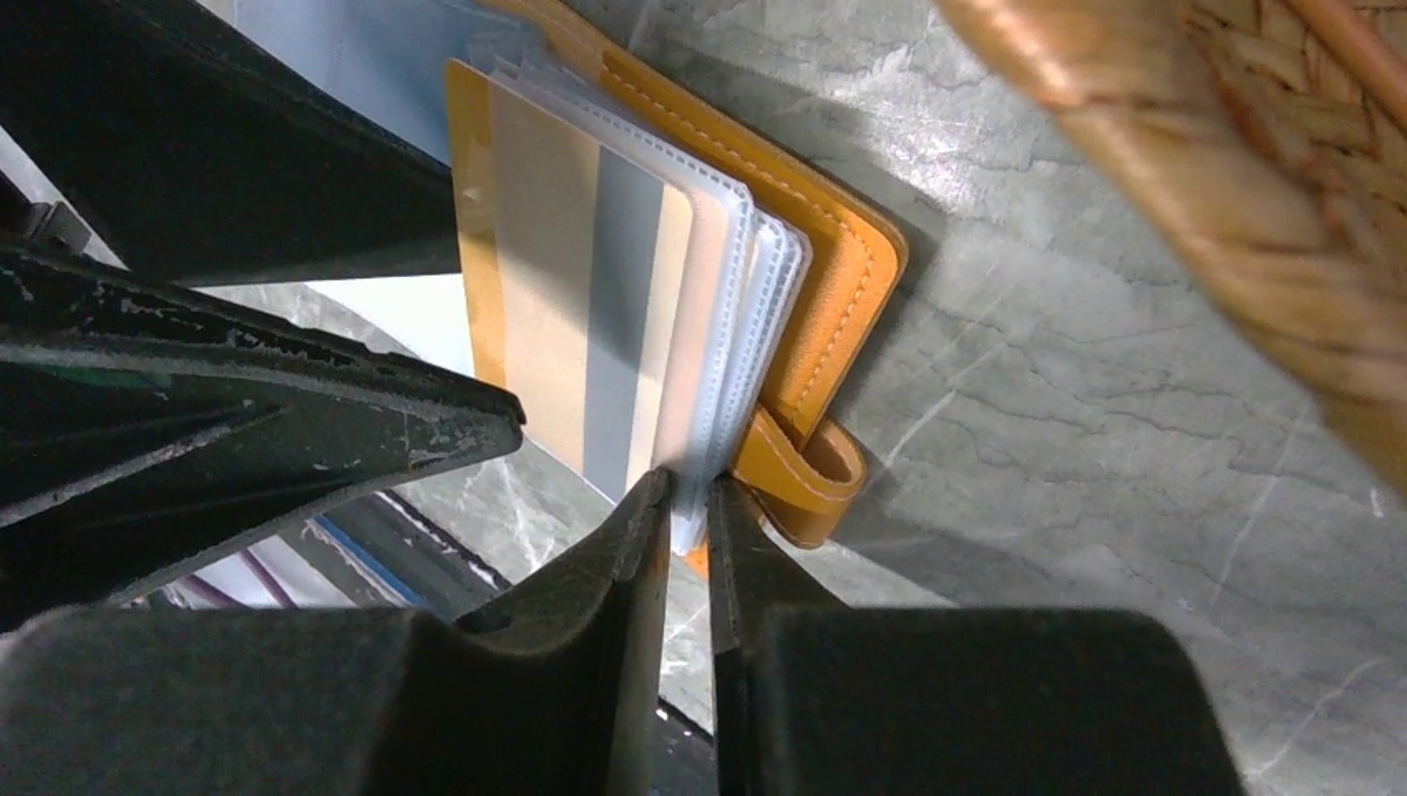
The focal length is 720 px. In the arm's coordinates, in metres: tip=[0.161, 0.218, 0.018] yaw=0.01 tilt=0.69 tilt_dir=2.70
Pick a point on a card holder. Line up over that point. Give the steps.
Card holder: at (798, 465)
Spot straight below the gripper: (715, 462)
Offset right in the image: about 0.026 m
Offset up in the image: about 0.018 m
Image right, in the arm's axes = (cos(yaw), sin(yaw)) = (cos(0.01), sin(0.01)) = (1.000, 0.010)
Image up, in the arm's axes = (-sin(yaw), cos(yaw)) = (-0.010, 1.000)
Move = offset right * image right + offset up * image up = 0.026 * (1.000, 0.010) + 0.018 * (-0.010, 1.000) = (0.026, 0.018) m
Goal = tip + move = (0.161, 0.218) + (0.026, 0.018) = (0.187, 0.236) m
Length of the move = sqrt(0.026^2 + 0.018^2) = 0.032 m
Lined up before moving (within 0.02 m)? 0.032 >= 0.02, so no
